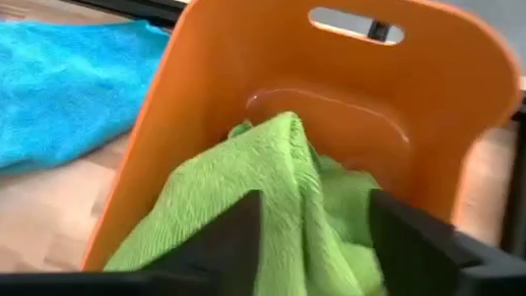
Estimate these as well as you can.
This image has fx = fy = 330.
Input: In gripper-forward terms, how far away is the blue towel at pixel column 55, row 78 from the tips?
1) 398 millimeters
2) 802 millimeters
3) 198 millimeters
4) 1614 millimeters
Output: 3)
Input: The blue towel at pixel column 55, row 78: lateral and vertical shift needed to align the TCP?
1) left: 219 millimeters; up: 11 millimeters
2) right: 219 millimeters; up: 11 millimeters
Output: 1)
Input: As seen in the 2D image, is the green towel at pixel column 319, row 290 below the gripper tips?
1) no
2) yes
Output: 2)
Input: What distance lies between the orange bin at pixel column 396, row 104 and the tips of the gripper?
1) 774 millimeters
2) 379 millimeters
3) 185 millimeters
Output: 3)
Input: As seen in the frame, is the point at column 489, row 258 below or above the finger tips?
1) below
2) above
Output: 1)
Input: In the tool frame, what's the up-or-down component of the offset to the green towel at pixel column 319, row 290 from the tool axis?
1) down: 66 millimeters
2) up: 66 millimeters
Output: 1)
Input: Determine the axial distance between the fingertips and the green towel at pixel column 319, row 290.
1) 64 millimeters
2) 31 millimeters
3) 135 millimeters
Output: 2)
